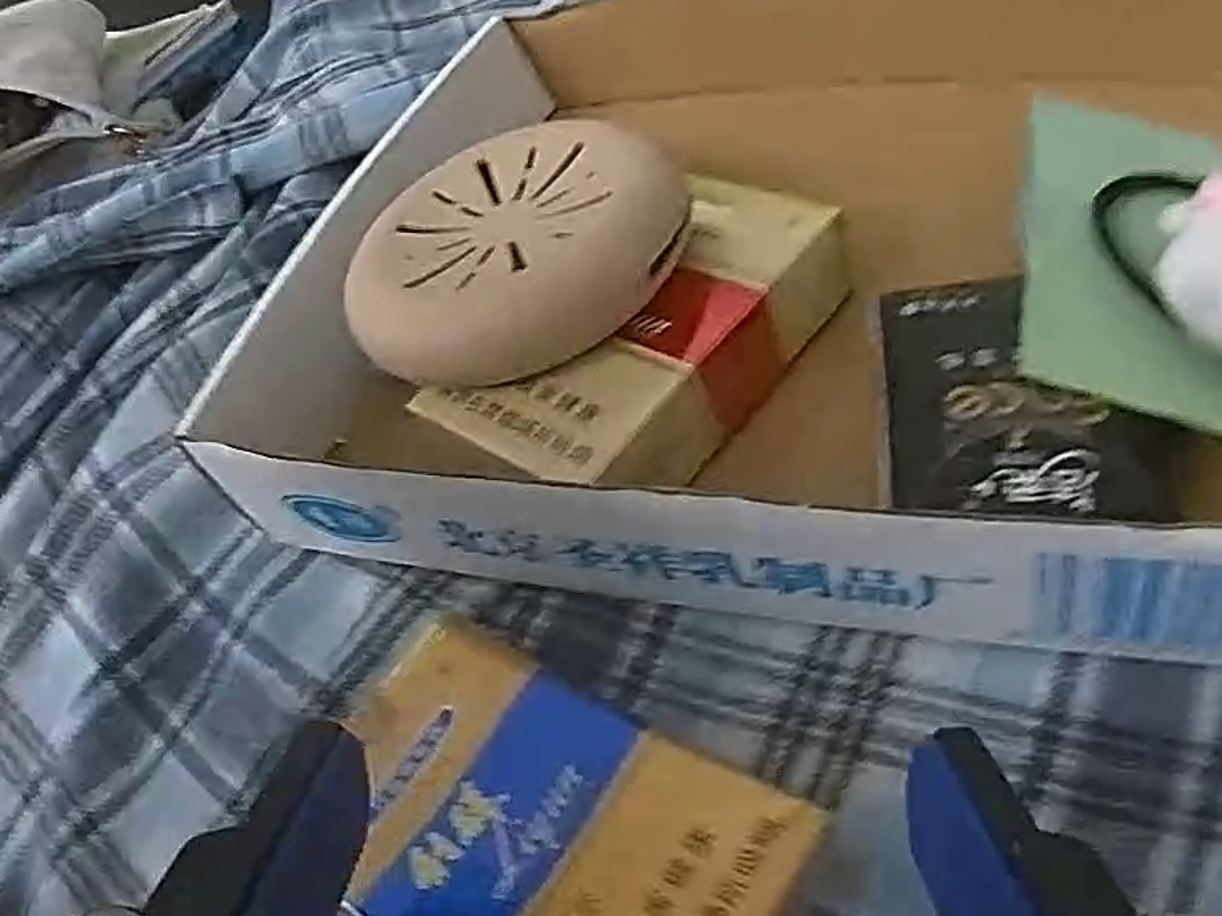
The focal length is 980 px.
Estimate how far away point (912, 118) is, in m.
0.25
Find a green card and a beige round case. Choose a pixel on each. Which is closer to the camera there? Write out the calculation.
Green card: at (1091, 333), depth: about 15.6 cm
Beige round case: at (536, 240), depth: about 19.8 cm
Compare the depths: 15.6 < 19.8
Answer: green card
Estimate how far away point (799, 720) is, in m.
0.16
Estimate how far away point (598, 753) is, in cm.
14.5
